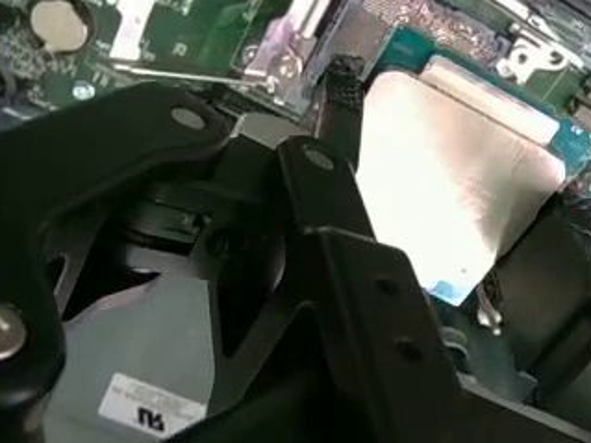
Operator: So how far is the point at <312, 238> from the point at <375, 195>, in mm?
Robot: 62 mm
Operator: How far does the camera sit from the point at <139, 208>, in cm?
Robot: 10.2 cm
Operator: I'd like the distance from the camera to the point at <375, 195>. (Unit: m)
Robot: 0.150 m
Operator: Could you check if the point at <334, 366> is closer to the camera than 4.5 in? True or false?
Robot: true
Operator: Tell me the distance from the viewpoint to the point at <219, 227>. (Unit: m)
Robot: 0.107 m
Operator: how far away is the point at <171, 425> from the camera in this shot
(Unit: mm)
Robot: 224 mm
